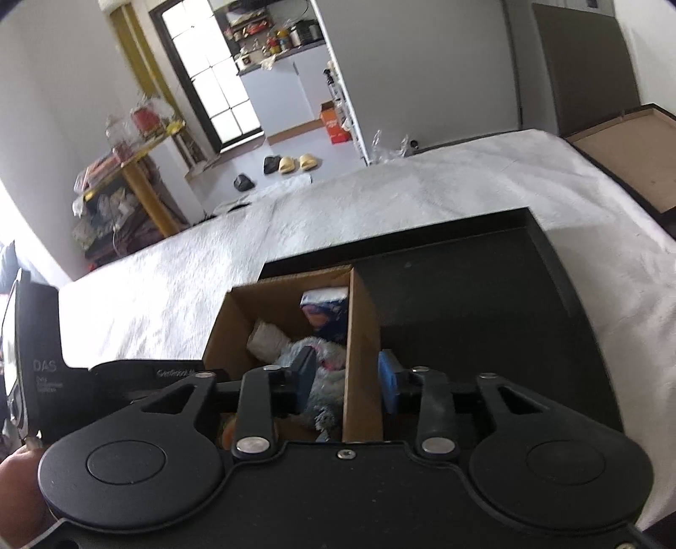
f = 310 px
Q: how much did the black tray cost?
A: can't tell from a photo
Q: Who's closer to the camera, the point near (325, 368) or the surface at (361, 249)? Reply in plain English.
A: The point near (325, 368) is nearer.
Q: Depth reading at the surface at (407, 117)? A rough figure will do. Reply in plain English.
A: Looks like 54 inches.
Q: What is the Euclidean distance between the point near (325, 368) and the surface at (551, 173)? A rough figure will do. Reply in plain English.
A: I'd say 20 inches.
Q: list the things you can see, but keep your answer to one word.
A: box
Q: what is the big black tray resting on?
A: it's resting on a white cloth.
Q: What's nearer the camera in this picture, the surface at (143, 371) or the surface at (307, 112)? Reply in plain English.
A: The nearer one is the surface at (143, 371).
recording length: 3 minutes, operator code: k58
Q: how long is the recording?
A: the recording is 3 minutes long.
